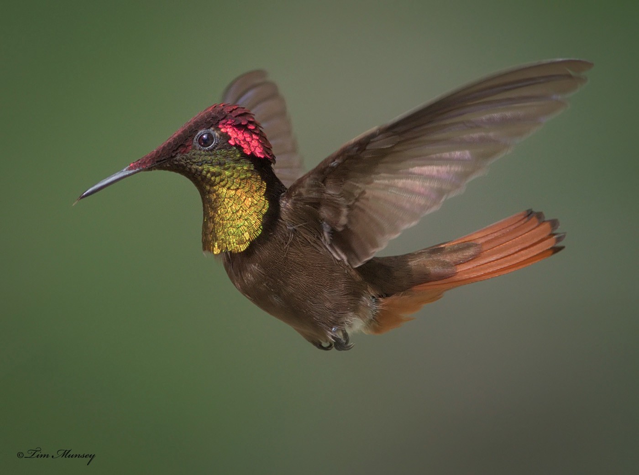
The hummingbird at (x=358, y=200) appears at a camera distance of 0.154 m.
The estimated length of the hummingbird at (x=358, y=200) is 0.083 m.
